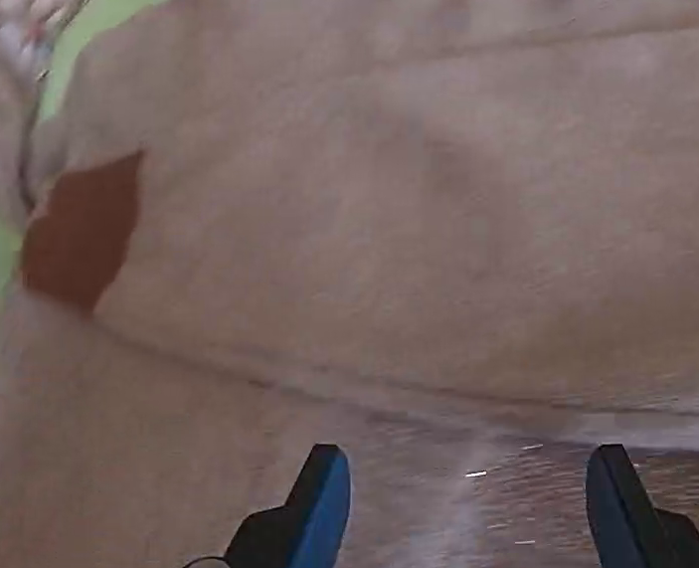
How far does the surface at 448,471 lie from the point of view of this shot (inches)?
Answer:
6.0 inches
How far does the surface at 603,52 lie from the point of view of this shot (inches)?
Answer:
7.7 inches
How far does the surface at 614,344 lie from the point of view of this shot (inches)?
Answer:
5.7 inches
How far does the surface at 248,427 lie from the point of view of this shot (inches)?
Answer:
7.5 inches
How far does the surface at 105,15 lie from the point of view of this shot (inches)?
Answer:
18.9 inches
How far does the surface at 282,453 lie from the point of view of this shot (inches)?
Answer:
7.1 inches
